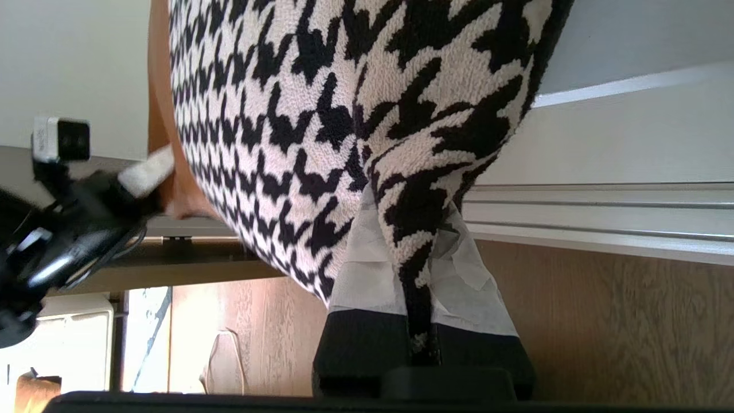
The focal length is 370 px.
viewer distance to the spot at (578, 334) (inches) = 27
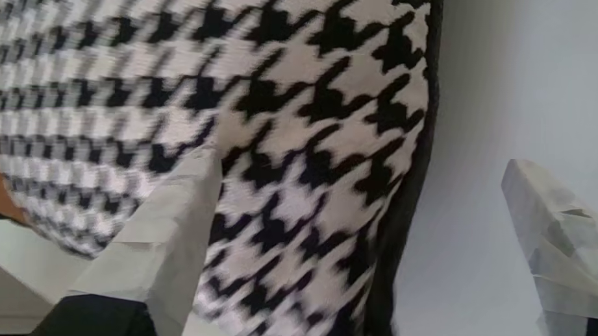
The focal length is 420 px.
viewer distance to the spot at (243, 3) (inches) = 6
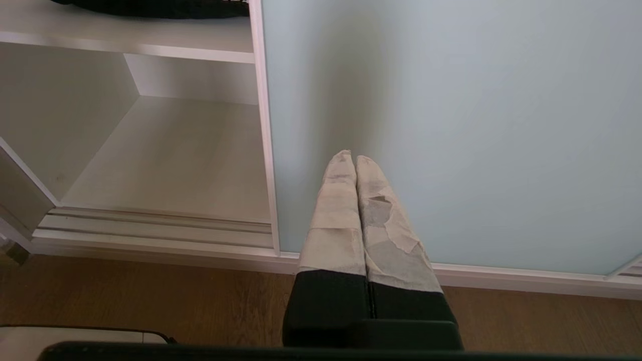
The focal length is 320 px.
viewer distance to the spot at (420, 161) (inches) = 21
